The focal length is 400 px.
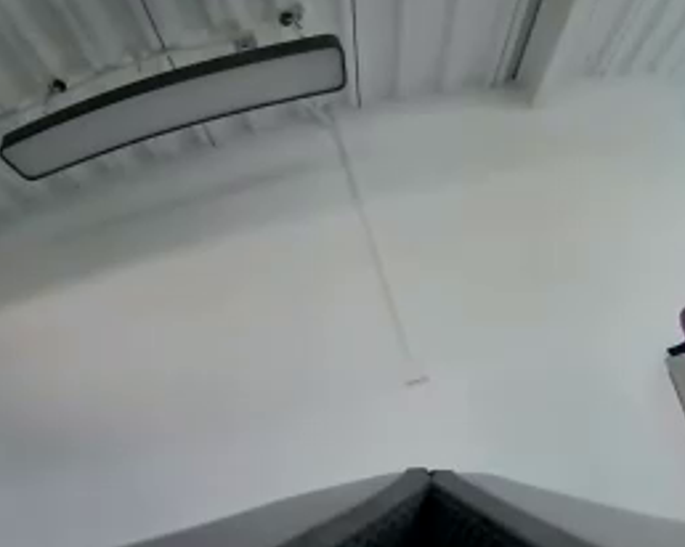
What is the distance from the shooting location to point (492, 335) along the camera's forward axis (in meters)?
1.340

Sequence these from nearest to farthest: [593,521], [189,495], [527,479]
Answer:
1. [593,521]
2. [527,479]
3. [189,495]

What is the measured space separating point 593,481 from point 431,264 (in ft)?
3.210

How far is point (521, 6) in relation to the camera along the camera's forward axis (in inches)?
55.54

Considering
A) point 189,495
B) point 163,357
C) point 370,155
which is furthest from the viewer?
point 370,155

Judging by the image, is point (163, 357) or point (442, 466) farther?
point (163, 357)

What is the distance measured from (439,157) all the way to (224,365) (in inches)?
47.41

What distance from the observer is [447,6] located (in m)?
1.388

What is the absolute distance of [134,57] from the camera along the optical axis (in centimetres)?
132.9

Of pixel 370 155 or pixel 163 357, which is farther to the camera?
pixel 370 155

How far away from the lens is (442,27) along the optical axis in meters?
1.483

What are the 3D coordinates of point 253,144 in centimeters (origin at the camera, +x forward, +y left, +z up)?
(181.0, 41.5, 58.6)

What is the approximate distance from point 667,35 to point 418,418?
90.47 inches

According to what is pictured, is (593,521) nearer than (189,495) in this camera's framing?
Yes

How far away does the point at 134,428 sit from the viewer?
138.2 cm

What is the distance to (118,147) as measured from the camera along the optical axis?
125.2 cm

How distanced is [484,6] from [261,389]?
5.653 feet

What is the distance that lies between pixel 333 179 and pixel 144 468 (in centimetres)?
132.9

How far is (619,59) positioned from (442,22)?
1.096 metres

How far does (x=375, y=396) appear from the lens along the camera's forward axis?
1318mm

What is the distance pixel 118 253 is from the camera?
1.677 m

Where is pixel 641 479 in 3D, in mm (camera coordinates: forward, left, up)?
(1054, -1011, -730)

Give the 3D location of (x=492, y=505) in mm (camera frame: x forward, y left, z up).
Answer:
(82, -34, -55)
